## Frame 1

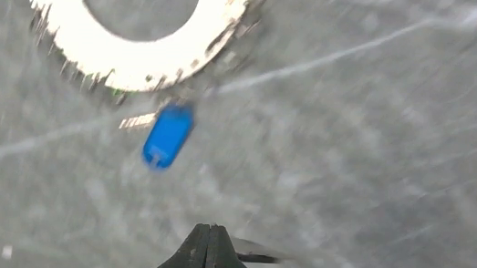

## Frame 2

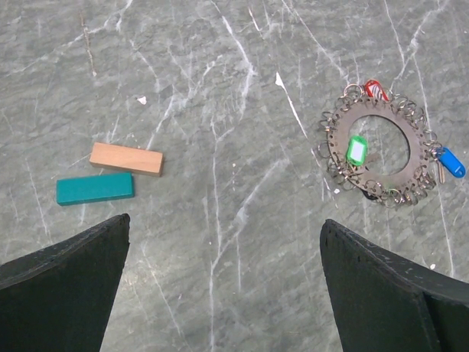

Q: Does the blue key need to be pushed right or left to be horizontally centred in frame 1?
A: Right.
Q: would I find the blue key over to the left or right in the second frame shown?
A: Right.
